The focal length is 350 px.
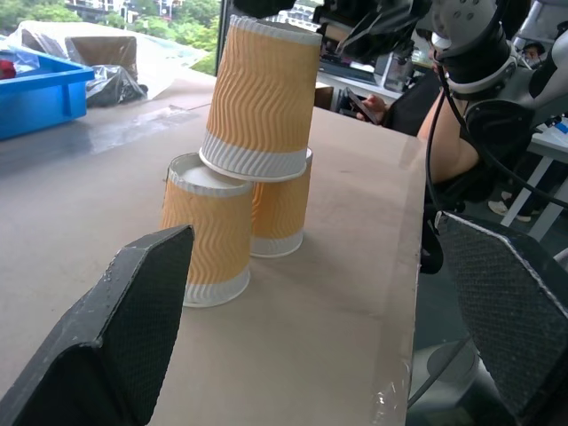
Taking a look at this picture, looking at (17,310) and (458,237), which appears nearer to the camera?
(458,237)

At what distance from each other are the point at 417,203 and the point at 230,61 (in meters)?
0.317

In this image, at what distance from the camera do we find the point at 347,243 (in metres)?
0.337

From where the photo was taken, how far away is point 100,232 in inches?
10.90

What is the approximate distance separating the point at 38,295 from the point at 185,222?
10.0 cm

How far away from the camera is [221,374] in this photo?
19.3 centimetres

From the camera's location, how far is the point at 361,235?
35.4 centimetres

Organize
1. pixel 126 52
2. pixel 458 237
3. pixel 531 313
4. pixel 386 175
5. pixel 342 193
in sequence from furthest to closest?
pixel 126 52 → pixel 386 175 → pixel 342 193 → pixel 458 237 → pixel 531 313

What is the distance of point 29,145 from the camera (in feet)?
1.272

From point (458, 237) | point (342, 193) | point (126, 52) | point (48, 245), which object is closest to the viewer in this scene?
point (458, 237)

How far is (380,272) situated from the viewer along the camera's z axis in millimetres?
307

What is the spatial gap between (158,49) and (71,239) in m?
0.562

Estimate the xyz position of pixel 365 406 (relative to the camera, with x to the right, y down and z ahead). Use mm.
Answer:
(46, 108, 195)

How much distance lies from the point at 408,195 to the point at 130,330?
445 millimetres

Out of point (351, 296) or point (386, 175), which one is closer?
point (351, 296)

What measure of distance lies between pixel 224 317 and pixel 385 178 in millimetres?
349

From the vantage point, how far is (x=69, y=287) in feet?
0.734

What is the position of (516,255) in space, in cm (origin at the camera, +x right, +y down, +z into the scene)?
(4.6, 0.8, 6.8)

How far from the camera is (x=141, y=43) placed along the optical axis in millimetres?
680

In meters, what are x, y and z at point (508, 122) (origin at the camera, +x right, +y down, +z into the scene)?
(0.231, -0.096, 0.355)

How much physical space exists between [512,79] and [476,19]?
0.079 metres

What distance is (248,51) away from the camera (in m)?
0.206
